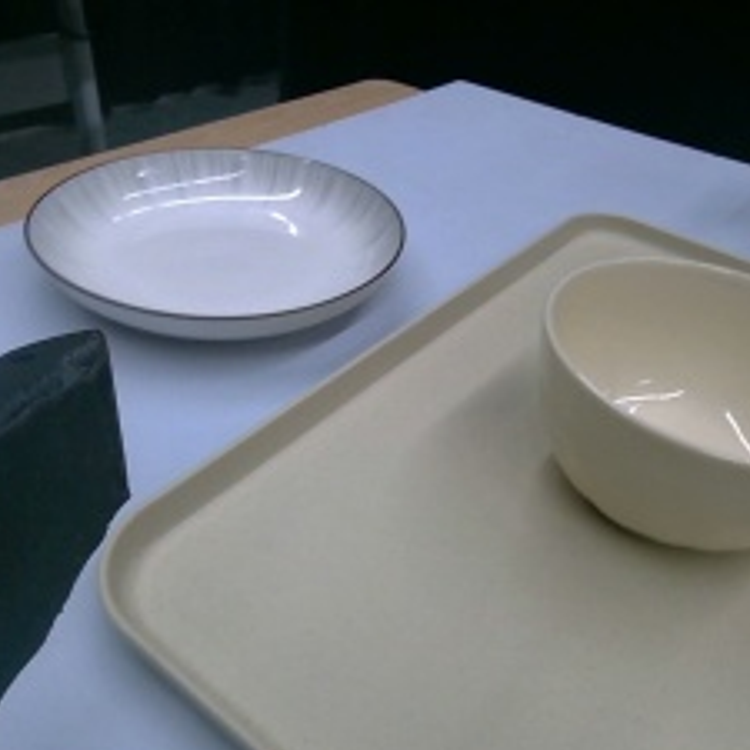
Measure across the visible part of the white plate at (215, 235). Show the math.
Actual size ≈ 17.5 cm
Opposite edges: (25, 243), (405, 243)
Apparent size = 405 − 25 = 380 px
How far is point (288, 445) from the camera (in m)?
0.277
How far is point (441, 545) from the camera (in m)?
0.249
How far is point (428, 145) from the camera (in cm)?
55.6
